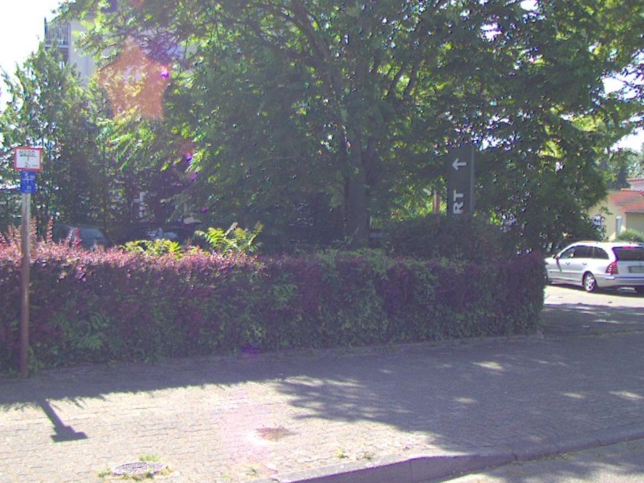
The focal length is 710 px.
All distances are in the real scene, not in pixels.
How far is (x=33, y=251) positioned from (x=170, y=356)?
180cm

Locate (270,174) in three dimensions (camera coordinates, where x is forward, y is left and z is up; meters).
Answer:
(14.01, 1.05, 1.26)

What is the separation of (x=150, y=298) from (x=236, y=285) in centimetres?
104

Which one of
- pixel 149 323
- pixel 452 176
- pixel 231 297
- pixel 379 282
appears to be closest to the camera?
pixel 149 323

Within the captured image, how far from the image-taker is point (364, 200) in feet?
46.8

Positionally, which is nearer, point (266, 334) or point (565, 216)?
point (266, 334)

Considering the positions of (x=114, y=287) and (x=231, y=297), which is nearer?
(x=114, y=287)

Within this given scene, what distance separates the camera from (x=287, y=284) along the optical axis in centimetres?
825

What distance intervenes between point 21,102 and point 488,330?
2138 cm

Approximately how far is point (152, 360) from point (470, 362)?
3.65 metres

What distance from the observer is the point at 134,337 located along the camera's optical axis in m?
7.12

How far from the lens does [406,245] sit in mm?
11462

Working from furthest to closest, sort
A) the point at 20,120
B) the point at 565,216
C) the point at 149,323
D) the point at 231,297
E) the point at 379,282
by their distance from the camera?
the point at 565,216, the point at 20,120, the point at 379,282, the point at 231,297, the point at 149,323

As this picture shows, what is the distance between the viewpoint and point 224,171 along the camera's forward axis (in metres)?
15.3

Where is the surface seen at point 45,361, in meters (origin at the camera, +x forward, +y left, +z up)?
(6.50, 2.63, -1.10)

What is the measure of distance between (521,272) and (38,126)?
2036 cm

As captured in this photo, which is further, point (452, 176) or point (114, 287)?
point (452, 176)

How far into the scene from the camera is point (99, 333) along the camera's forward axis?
683 cm

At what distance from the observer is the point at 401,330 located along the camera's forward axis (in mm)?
9568

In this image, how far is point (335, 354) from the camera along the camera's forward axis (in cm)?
841

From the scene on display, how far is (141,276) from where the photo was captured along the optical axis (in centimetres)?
709

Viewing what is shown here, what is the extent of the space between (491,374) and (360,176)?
8706 millimetres

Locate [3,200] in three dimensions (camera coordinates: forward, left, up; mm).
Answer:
(26922, 12637, 1549)
